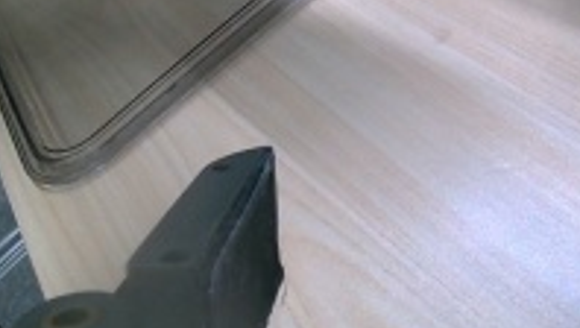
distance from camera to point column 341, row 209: 18.2 cm
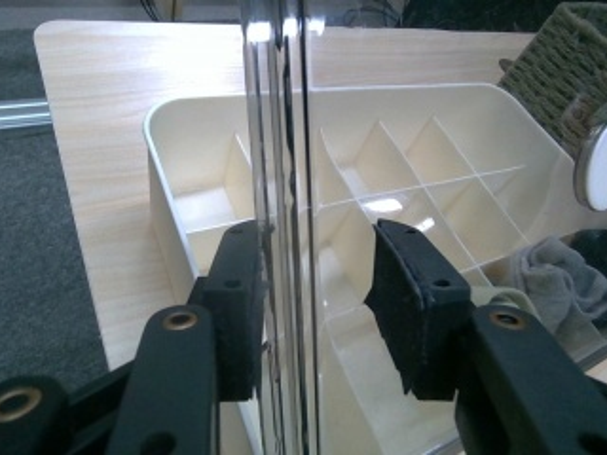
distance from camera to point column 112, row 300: 22.2 cm
